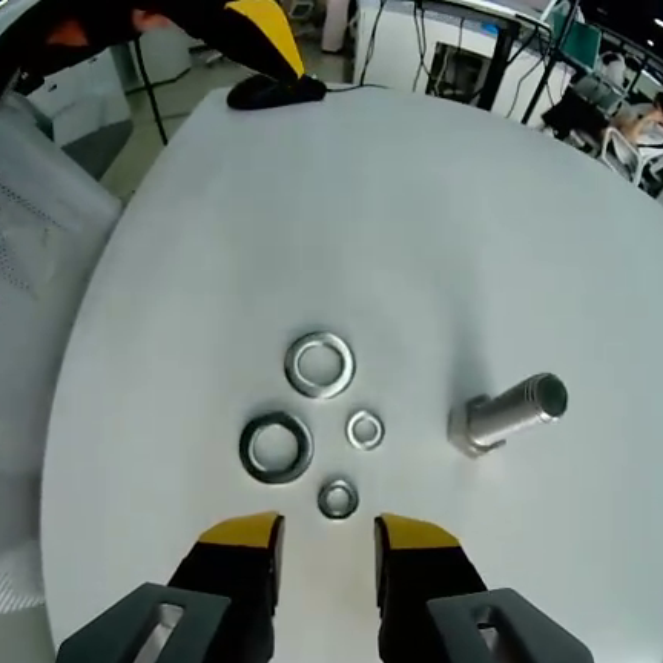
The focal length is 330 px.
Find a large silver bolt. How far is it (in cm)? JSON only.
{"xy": [481, 422], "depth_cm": 13.3}
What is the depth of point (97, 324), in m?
0.18
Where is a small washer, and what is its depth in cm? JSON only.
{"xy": [361, 415], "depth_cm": 15.8}
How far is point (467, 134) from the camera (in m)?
0.26
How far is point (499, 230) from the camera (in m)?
0.20
